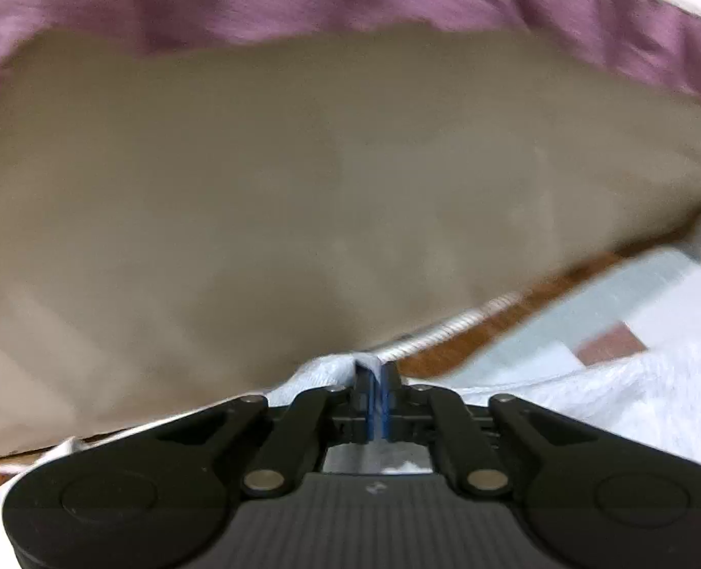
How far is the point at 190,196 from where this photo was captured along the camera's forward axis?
0.115 metres

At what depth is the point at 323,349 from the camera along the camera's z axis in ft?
0.573

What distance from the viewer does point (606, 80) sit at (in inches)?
4.89

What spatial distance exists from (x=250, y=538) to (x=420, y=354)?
0.149 m

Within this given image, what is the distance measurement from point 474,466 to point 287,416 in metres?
0.045

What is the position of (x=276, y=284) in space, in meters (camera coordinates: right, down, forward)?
(-0.028, 0.000, 0.146)

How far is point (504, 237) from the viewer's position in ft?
0.546

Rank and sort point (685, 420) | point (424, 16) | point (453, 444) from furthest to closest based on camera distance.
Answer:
point (685, 420), point (424, 16), point (453, 444)

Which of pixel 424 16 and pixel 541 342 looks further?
pixel 541 342

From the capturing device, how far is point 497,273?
0.589 ft

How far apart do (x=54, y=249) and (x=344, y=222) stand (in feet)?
0.362

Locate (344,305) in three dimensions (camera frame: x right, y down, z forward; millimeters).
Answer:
(-3, 9, 162)

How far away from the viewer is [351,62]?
0.102 metres

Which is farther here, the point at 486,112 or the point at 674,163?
the point at 674,163

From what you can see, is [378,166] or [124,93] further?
[378,166]

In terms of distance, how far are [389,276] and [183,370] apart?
10.1cm

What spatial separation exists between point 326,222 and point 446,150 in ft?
0.168

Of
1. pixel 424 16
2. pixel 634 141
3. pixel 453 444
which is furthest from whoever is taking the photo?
pixel 634 141

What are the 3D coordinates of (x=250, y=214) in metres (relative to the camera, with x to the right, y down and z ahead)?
(-0.034, -0.024, 0.125)

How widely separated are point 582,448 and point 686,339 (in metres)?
0.172

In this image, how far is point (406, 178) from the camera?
134 millimetres

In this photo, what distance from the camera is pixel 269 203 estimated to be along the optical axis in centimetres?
12.5

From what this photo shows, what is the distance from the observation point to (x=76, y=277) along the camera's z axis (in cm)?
11.6
